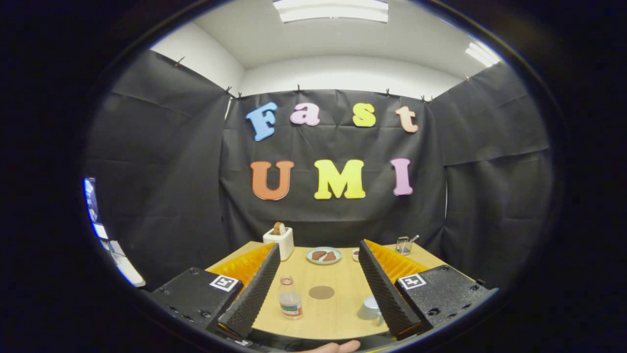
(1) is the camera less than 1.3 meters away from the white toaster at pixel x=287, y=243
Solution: yes
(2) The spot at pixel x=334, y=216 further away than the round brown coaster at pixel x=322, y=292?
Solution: yes
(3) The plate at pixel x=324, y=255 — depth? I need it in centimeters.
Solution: 78.4
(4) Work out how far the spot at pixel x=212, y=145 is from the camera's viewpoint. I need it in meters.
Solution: 0.998
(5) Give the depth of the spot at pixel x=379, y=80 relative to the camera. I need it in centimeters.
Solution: 121.8
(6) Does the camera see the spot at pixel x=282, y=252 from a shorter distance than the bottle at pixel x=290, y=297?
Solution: no
